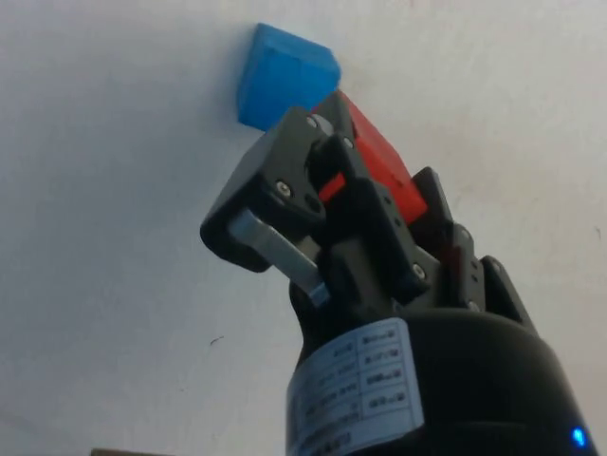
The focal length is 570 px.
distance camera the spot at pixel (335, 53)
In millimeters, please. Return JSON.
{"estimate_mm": 383}
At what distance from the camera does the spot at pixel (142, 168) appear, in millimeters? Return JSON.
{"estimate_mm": 413}
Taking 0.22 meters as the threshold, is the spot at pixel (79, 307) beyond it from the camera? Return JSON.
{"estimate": true}
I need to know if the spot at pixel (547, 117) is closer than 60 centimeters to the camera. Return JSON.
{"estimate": true}
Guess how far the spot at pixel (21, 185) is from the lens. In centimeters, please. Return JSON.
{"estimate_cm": 41}
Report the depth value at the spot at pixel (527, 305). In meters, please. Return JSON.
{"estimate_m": 0.52}
